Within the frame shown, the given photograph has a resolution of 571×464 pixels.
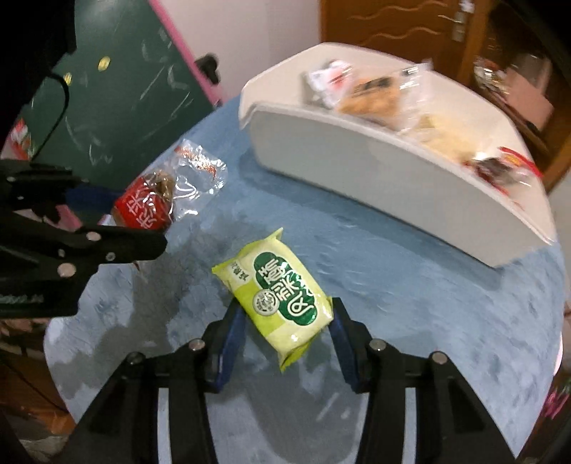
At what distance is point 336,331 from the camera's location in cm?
9.7

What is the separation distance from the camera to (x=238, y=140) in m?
0.245

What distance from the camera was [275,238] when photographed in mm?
123

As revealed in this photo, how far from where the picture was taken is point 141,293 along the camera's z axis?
17.1cm

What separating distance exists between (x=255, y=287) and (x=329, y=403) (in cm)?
10.5

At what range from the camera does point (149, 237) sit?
101mm

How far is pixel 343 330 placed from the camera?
0.088m

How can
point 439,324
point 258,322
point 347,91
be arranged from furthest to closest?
point 347,91 → point 439,324 → point 258,322

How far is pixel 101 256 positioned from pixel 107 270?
0.537 feet

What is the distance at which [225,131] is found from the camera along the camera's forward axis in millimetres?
257

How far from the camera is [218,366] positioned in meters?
0.069

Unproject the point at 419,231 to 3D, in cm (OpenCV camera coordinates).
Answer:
(12.5, -1.4, 17.7)

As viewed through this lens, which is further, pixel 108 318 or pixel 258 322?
pixel 108 318

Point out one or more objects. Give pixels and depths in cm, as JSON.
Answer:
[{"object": "green pack", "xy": [281, 293], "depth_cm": 10.8}]

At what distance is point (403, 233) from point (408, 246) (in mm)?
13

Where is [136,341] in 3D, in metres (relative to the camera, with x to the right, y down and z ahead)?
(-0.138, 0.087, 0.152)

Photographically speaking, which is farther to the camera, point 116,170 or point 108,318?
point 116,170

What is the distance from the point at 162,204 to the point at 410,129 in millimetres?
209
